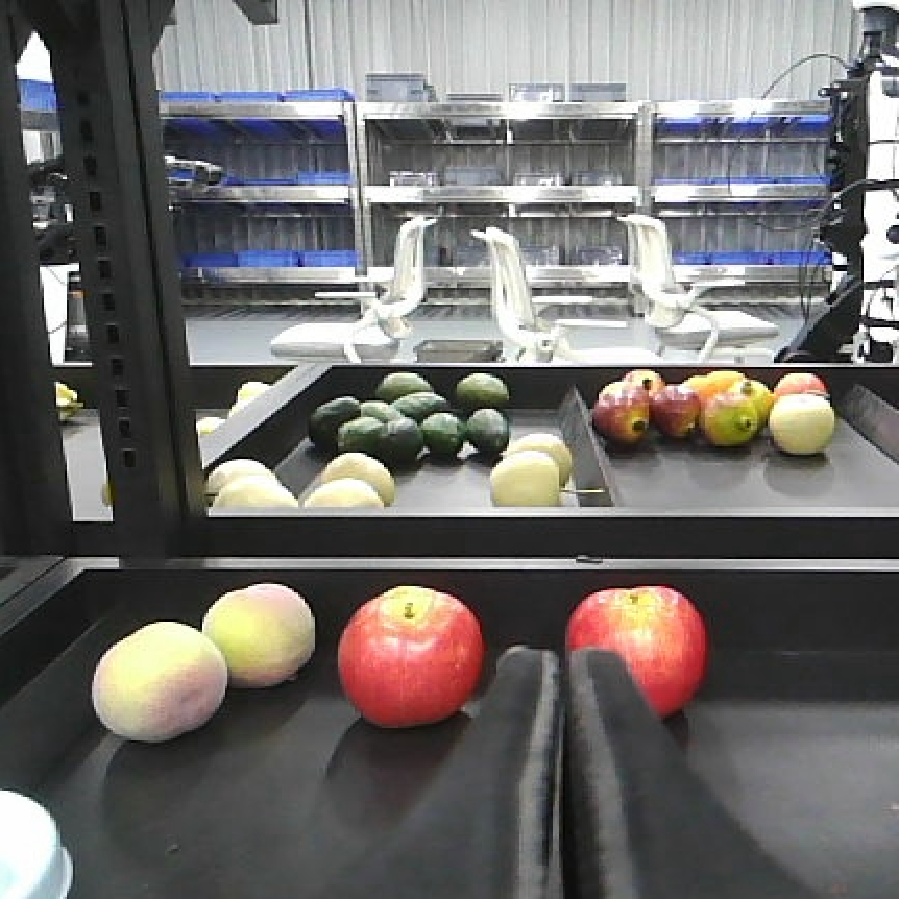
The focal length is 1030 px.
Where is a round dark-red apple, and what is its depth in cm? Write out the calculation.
Pixel: (651, 624)
Opposite edges: (591, 597), (701, 676)
Size in pixels = √((701 − 591)² + (676 − 597)²) = 135 px
Physical size ≈ 9.1 cm
Depth = focal length × physical size ÷ size in pixels = 1030 × 9.1 ÷ 135 = 69.4 cm
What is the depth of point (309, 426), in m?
1.35
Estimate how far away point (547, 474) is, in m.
1.04
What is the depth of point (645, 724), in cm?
9.7
